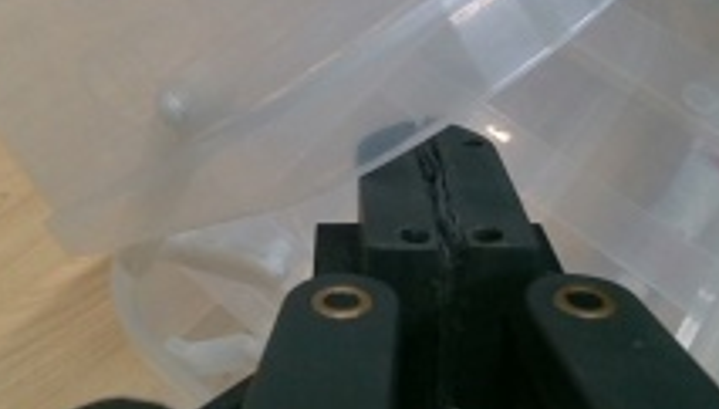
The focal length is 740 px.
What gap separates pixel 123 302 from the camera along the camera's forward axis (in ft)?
1.07

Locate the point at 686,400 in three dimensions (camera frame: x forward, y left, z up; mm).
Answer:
(61, -26, -16)

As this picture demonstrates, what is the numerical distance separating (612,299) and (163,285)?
0.934 ft

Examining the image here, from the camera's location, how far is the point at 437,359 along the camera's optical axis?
8.5 centimetres

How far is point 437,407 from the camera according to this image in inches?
3.38

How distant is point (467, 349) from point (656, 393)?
2.6 cm

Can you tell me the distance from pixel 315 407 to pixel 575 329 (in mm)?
26

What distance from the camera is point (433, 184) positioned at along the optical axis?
0.10 meters

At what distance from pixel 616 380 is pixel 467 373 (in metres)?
0.02

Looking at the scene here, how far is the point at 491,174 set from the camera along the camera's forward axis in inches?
3.93

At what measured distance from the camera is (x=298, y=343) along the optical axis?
0.07m

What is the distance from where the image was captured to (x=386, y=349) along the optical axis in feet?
0.22

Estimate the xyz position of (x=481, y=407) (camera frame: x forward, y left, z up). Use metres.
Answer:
(0.085, -0.014, -0.023)

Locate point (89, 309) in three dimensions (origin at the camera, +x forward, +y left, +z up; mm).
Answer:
(322, 118, -45)

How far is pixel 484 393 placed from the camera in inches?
3.34

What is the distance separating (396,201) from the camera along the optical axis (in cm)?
9.5
